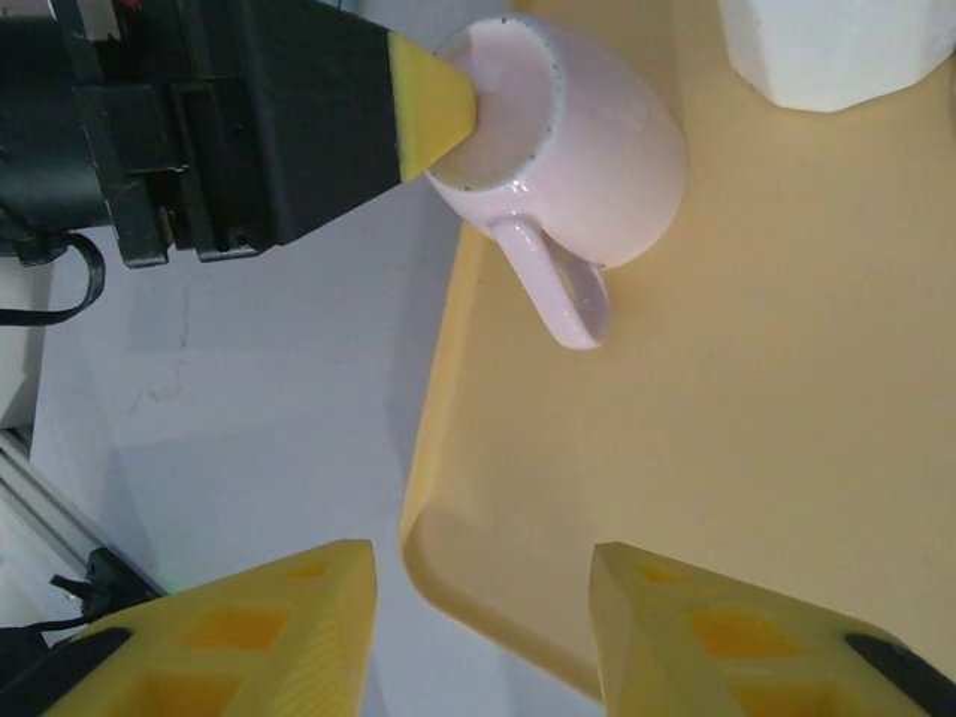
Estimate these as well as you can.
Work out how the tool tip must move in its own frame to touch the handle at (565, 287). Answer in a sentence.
0.028 meters to the right, 0.004 meters up and 0.120 meters forward to get there.

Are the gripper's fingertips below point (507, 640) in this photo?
No.

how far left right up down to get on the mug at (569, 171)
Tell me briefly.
Jog 0.026 meters to the right and 0.044 meters up.

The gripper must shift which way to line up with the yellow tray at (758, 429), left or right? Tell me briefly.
right

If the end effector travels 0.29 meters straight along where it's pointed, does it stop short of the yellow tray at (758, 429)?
No

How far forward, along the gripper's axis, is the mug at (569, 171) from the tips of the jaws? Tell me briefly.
0.111 meters in the pointing direction.

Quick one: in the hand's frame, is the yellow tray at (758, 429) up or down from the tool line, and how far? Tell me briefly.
It's 0.057 meters down.

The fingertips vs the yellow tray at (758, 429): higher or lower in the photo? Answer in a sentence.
In the photo, the fingertips appear lower than the yellow tray at (758, 429).

